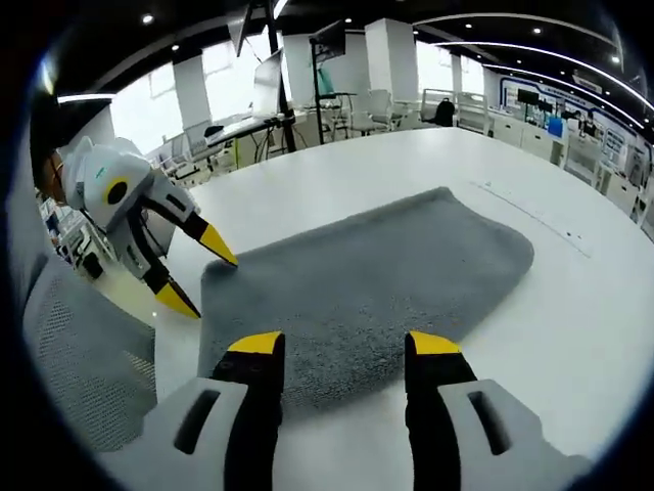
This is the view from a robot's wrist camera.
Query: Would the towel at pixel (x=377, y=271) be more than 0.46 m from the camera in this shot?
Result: no
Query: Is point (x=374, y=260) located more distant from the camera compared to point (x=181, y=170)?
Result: no
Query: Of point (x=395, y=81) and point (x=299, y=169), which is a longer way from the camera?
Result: point (x=395, y=81)
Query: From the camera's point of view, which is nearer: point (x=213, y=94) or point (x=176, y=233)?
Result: point (x=176, y=233)
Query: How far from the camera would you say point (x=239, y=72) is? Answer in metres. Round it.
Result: about 3.0 m
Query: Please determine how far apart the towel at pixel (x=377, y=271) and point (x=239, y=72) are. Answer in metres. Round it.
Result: about 4.8 m
